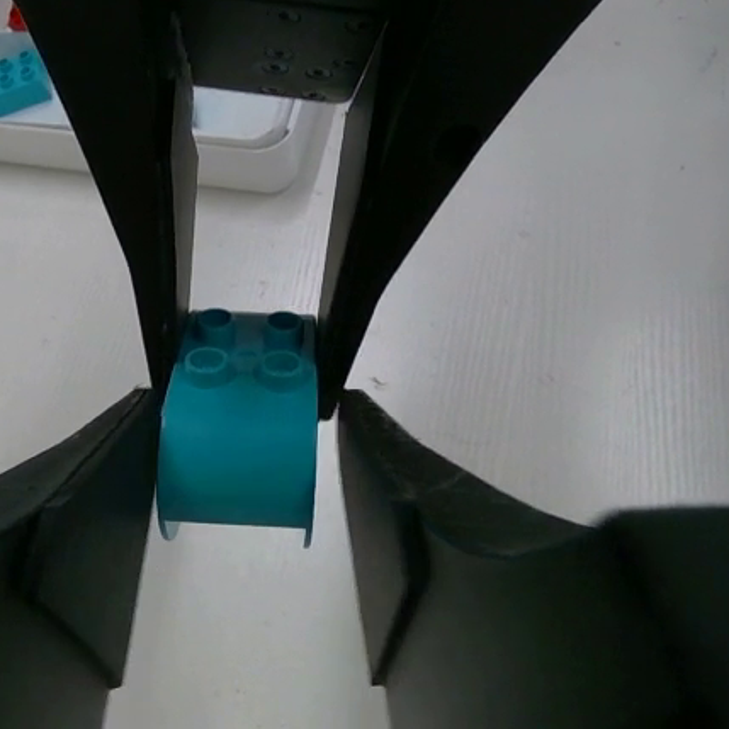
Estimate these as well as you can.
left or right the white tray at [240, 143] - left
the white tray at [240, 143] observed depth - 37.8 centimetres
